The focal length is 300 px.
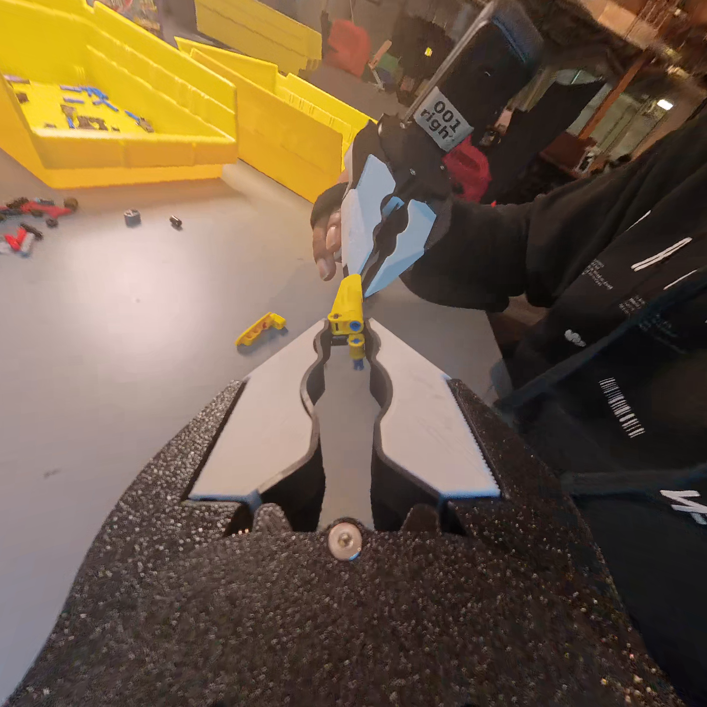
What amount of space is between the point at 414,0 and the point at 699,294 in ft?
19.407

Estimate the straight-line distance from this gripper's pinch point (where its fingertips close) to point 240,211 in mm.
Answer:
299

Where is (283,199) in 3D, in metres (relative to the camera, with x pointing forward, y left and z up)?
(0.429, 0.101, 0.223)

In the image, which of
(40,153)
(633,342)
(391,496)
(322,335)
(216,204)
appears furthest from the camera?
(216,204)

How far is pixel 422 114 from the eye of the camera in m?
0.222

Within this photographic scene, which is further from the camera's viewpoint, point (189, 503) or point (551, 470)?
point (551, 470)

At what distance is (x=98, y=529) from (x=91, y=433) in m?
0.051

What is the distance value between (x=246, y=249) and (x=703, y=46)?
7348 mm

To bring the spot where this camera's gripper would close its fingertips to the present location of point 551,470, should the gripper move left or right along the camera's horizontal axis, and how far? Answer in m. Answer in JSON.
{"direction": "right", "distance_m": 0.141}

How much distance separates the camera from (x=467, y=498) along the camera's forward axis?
6.3cm

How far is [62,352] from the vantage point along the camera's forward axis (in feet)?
0.592

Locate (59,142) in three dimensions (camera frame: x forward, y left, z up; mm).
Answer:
(242, 240, 172)

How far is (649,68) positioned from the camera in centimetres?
444.7

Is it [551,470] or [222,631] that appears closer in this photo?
[222,631]

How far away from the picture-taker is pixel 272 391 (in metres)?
0.091

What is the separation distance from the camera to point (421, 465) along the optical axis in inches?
2.74

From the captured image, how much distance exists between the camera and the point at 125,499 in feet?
0.209

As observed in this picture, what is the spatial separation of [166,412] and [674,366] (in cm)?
30.6

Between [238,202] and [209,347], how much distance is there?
0.813ft

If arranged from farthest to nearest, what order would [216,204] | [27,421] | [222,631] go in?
[216,204] > [27,421] > [222,631]

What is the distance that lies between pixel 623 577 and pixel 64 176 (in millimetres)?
502

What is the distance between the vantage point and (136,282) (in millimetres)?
235

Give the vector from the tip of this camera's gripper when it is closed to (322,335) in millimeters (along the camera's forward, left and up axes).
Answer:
(-30, 13, -7)

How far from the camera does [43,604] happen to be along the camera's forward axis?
11.5 cm

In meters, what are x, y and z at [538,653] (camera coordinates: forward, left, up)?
(0.041, -0.025, -0.041)

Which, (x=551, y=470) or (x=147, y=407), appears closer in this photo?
(x=147, y=407)

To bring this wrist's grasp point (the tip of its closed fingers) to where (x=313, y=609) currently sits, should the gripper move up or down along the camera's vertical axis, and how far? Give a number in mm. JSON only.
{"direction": "down", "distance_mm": 53}
